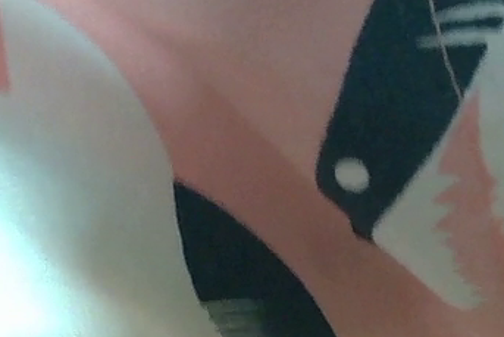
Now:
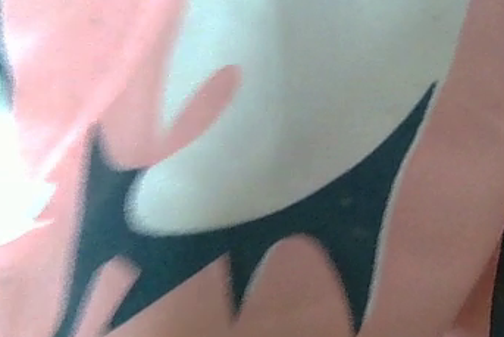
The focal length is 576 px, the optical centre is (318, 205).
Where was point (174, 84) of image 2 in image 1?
out of view
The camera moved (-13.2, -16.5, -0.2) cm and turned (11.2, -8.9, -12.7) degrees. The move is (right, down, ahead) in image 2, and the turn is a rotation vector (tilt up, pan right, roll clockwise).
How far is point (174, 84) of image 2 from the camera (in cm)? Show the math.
Match in image 1: out of view, so can't triangulate
Estimated depth ≈ 14.1 cm
